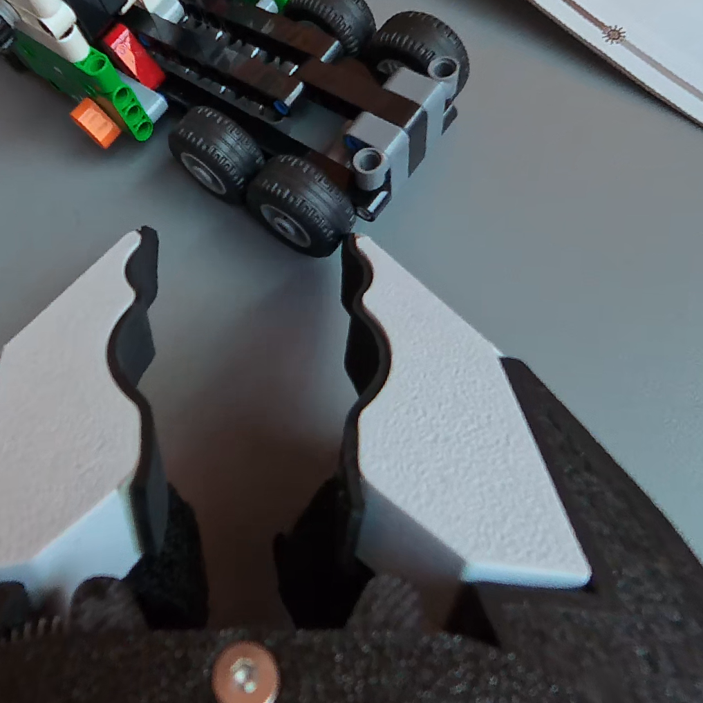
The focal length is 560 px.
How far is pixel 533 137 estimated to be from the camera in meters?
0.172

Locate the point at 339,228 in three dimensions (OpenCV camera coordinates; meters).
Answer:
(-0.004, -0.033, 0.141)

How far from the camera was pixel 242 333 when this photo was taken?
6.36 inches

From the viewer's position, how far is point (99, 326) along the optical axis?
0.303ft

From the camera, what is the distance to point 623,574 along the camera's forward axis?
0.071 m

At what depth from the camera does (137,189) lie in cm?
17.6

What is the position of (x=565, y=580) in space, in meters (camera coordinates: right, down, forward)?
(0.022, 0.024, 0.069)

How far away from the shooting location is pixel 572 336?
15.7cm

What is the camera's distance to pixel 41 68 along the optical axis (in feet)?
0.537

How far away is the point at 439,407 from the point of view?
8.8 cm

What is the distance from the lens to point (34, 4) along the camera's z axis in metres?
0.115
